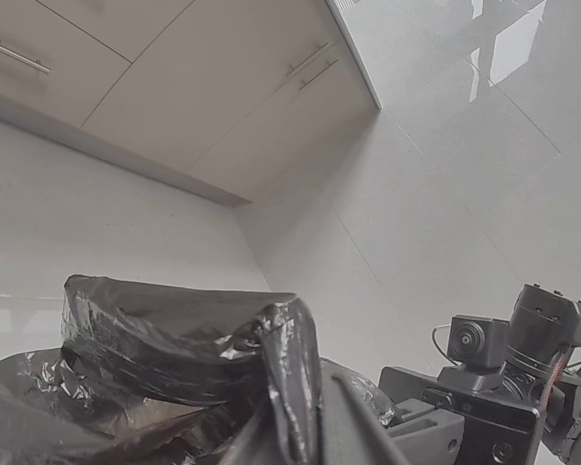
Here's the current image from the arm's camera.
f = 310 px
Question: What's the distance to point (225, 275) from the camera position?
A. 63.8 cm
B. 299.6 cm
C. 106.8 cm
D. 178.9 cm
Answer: C

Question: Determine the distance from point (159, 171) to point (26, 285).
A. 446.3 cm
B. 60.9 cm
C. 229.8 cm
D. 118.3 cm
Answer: B

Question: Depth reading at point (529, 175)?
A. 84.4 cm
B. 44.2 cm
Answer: A

